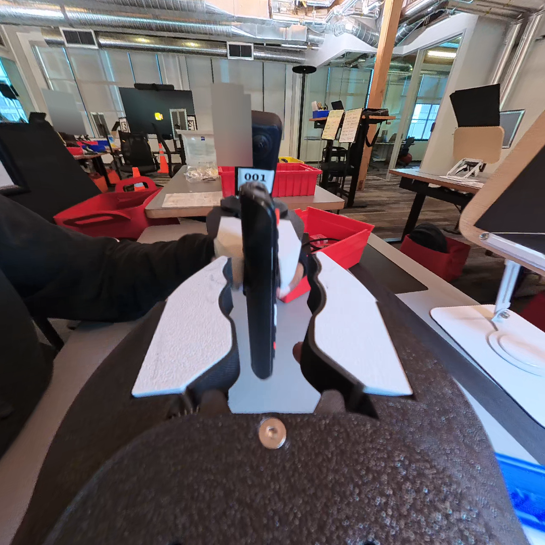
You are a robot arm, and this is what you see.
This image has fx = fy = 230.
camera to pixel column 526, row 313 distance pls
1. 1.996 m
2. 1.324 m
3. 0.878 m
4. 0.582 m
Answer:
2. 1.324 m
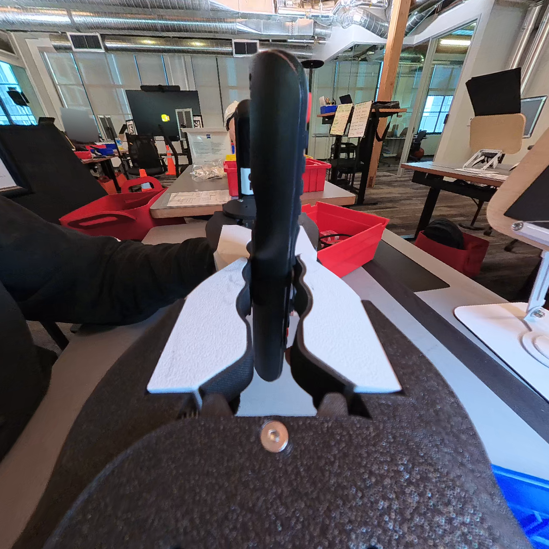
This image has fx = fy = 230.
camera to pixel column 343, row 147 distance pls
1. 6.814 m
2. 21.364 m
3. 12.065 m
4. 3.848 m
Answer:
4. 3.848 m
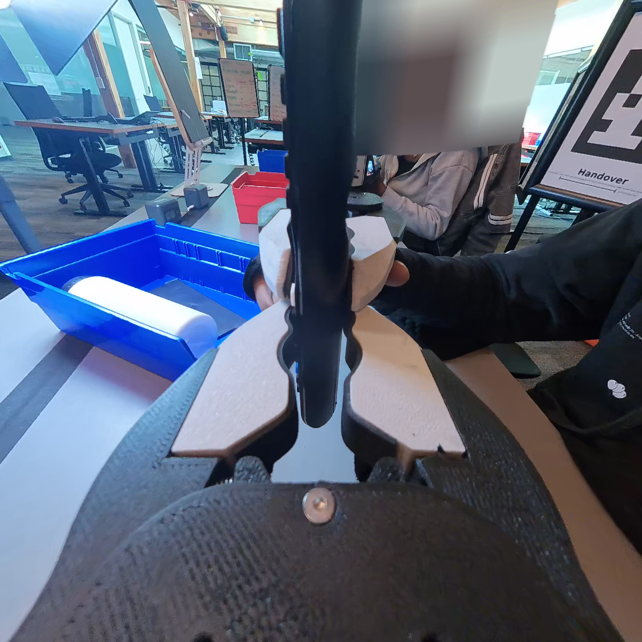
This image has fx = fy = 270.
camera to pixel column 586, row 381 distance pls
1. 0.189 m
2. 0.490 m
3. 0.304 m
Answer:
3. 0.304 m
